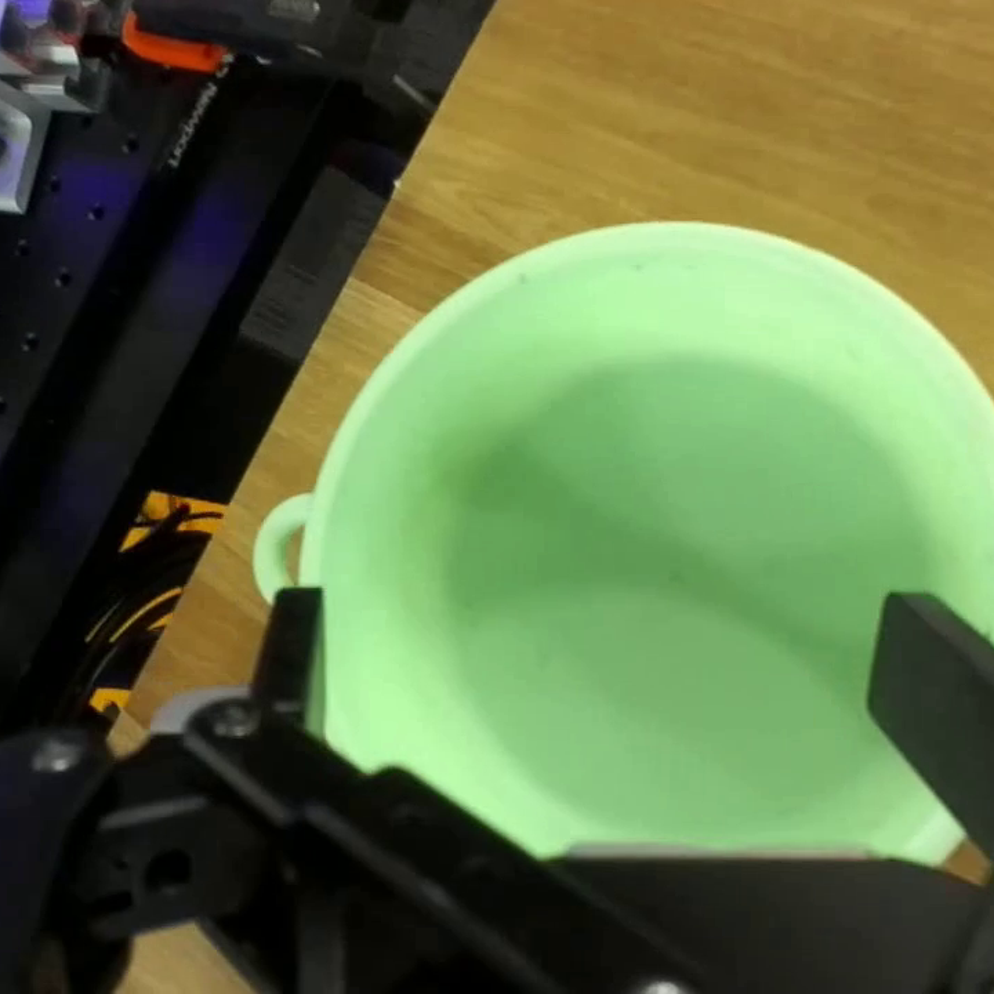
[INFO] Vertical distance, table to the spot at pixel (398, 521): 3.1 centimetres
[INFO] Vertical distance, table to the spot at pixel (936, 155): 0.0 centimetres
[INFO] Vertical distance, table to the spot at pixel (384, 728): 3.9 centimetres
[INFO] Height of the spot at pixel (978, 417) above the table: 5.6 centimetres
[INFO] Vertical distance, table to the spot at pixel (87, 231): 2.3 centimetres
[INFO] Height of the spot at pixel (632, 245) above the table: 5.5 centimetres
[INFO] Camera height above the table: 26.1 centimetres
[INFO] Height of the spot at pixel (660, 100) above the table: 0.0 centimetres
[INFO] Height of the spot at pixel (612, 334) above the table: 2.6 centimetres
